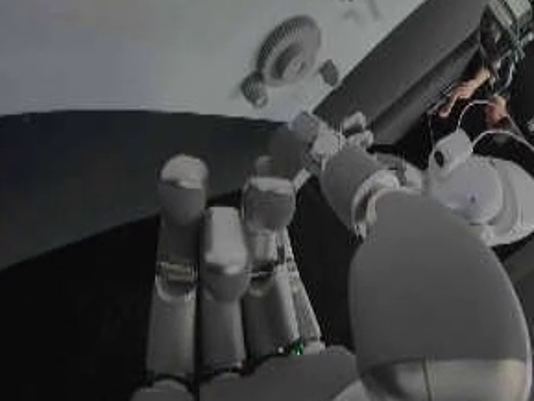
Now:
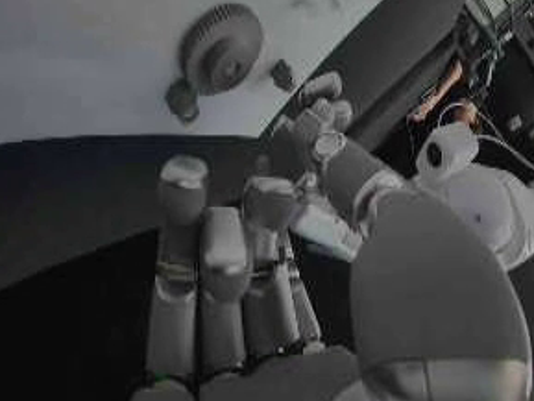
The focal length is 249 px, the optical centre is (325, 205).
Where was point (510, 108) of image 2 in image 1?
[529, 109]
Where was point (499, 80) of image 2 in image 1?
[519, 81]
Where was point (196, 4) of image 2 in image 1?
[277, 16]
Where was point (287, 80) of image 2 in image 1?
[332, 77]
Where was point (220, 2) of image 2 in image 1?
[294, 15]
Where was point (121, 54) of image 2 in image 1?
[216, 49]
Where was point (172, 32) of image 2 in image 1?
[256, 36]
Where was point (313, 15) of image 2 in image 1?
[359, 25]
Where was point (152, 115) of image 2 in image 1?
[229, 100]
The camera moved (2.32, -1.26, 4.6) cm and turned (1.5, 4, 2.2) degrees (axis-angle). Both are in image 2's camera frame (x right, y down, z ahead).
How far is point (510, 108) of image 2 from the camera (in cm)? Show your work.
In image 1: (529, 109)
Lens distortion: too large to triangulate
Depth by eye ≈ 106.7 cm
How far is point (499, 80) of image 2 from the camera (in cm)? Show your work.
In image 1: (519, 81)
Lens distortion: too large to triangulate
Depth by eye ≈ 107.6 cm
